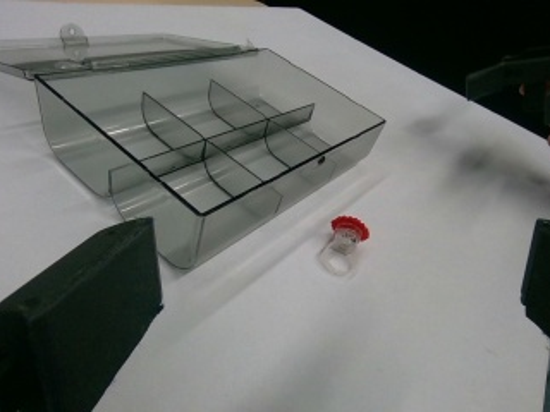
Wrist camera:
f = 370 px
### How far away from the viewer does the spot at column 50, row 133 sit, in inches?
8.2 in

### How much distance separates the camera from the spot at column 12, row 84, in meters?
0.258 m

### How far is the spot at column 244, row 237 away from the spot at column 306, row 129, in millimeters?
141 mm

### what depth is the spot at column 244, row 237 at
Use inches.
8.4 in

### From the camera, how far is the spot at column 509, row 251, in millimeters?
272 mm

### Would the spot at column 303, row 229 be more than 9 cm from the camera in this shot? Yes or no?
Yes

